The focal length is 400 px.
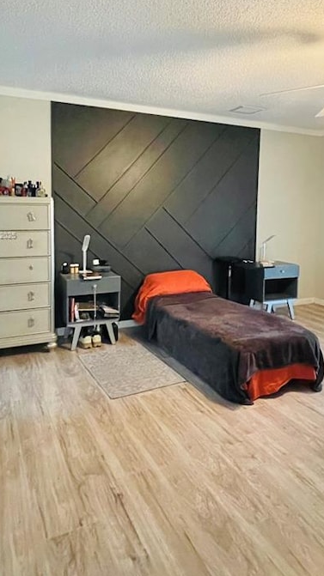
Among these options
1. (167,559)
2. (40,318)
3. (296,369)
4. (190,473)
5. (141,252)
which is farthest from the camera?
(141,252)

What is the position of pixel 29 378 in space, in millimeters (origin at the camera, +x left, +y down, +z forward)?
(1039, 689, 3309)

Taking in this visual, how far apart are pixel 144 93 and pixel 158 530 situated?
3.56 m

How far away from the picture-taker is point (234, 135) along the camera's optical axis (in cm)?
494

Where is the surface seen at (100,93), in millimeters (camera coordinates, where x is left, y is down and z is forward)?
(615, -1981, 3801)

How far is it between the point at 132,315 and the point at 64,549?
3.02 m

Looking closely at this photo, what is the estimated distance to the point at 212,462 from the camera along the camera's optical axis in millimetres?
2270

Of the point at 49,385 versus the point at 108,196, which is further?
the point at 108,196

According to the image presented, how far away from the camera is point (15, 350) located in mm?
3946

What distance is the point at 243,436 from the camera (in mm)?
2515

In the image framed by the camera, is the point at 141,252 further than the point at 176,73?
Yes

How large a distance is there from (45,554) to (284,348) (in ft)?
6.48

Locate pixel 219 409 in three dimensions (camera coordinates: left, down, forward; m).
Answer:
(-0.40, 0.81, 2.86)

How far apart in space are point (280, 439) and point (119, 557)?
3.87 feet

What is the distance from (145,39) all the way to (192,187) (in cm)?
237

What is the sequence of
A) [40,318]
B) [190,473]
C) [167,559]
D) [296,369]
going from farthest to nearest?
1. [40,318]
2. [296,369]
3. [190,473]
4. [167,559]

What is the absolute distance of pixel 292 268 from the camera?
198 inches

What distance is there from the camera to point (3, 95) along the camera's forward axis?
3753mm

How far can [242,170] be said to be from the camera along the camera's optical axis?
5087 mm

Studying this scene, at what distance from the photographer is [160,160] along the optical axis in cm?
453

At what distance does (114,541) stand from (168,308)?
2.38m

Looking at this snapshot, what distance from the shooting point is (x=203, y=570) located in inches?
64.8
